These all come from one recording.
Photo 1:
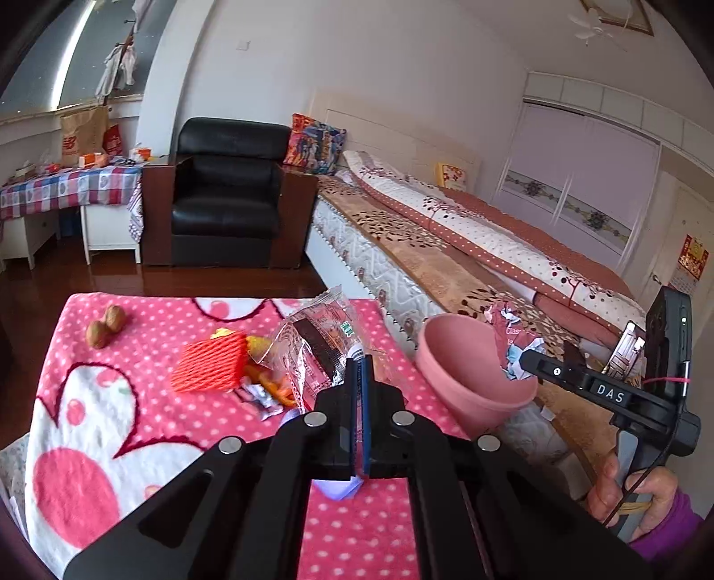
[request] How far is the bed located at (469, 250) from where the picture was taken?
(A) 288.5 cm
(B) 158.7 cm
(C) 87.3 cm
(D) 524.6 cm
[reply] C
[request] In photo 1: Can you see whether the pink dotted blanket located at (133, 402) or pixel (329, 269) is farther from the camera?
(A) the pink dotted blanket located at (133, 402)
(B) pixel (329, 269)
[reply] B
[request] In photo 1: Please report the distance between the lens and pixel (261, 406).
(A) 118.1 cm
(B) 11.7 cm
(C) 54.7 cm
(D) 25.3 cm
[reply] D
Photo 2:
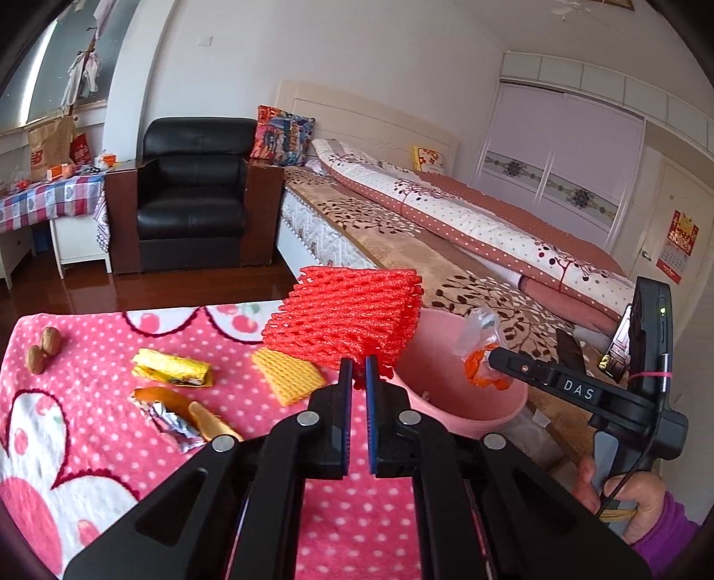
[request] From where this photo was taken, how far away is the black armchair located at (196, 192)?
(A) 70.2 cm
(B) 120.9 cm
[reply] B
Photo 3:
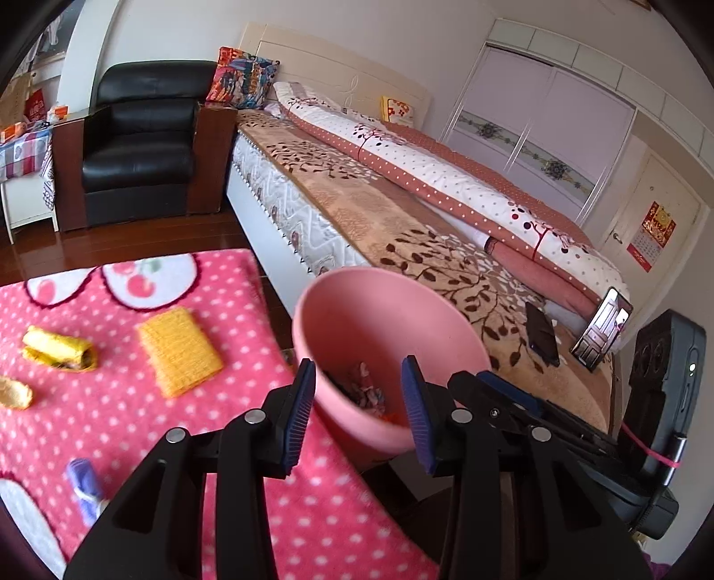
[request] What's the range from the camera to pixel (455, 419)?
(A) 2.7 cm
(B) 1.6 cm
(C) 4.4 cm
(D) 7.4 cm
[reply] D
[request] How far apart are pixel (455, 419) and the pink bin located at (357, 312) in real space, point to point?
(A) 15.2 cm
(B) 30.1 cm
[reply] B
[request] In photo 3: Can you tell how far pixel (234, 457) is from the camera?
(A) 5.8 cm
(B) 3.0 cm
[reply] A
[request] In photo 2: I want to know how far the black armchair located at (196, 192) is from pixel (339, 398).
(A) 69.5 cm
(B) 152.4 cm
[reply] B
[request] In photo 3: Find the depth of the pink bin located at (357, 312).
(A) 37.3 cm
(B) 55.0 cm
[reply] A
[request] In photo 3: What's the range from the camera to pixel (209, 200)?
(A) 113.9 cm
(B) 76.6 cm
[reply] A
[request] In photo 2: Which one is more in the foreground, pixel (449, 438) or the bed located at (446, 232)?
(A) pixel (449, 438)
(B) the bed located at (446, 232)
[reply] A
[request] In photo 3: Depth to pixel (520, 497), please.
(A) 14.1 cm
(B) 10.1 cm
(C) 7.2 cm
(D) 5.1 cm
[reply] D
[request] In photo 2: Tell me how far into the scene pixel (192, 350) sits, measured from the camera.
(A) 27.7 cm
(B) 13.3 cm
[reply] A
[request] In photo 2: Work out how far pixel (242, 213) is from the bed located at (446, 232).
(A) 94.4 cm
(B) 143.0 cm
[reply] A
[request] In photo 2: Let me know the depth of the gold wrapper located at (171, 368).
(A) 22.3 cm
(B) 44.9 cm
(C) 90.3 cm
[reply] A
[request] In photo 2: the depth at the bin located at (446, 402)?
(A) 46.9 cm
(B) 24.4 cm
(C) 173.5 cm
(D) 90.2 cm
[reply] A
